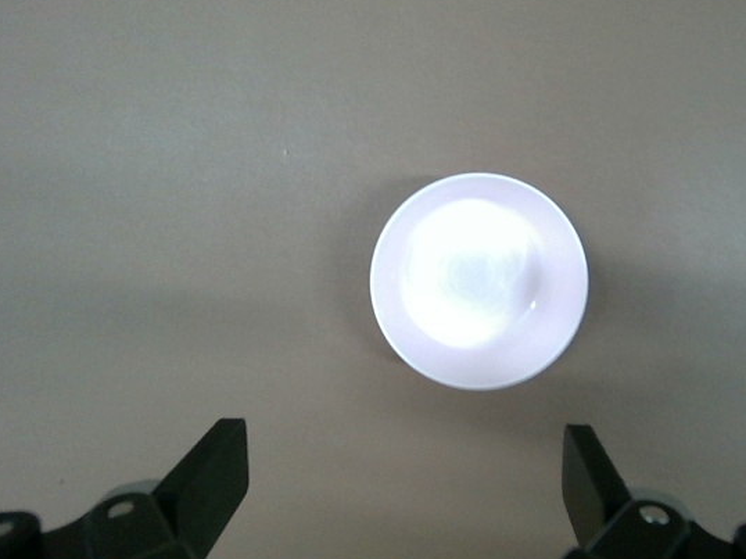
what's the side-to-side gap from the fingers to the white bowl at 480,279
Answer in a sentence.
Lining my fingers up with the white bowl at 480,279 takes a sideways move of 3.5cm to the right.
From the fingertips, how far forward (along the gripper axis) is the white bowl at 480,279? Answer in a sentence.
The white bowl at 480,279 lies ahead of the gripper tips, along the gripper axis, by 17.4cm.
